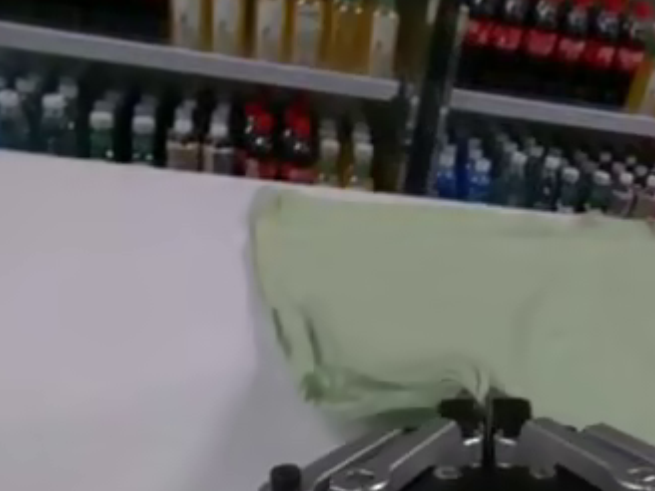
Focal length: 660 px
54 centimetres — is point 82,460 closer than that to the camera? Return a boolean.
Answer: true
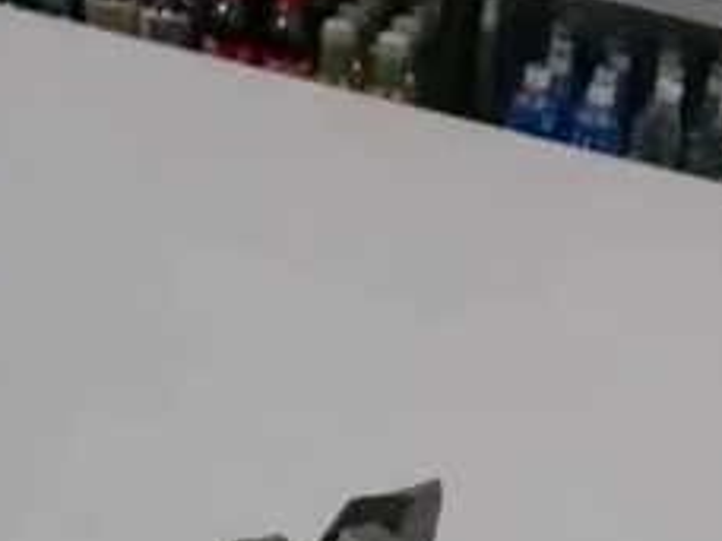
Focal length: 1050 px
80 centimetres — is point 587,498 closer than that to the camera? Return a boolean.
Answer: true
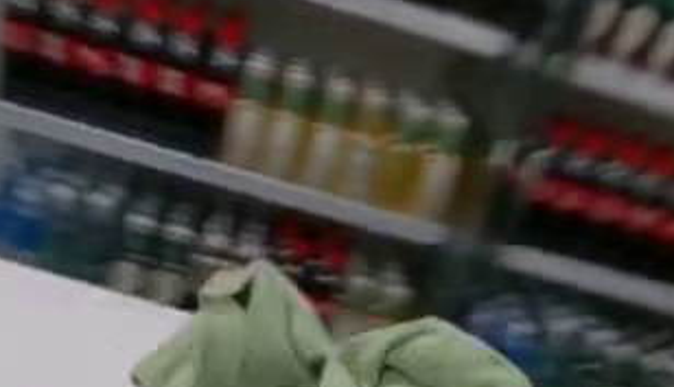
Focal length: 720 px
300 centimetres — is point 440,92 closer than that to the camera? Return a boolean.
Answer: true
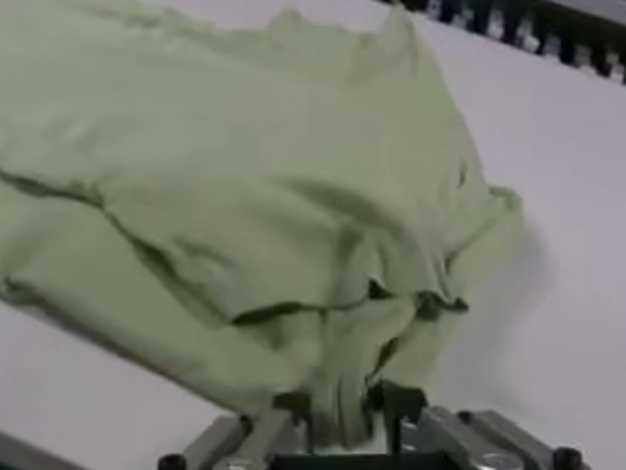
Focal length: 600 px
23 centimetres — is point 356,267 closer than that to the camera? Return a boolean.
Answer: false
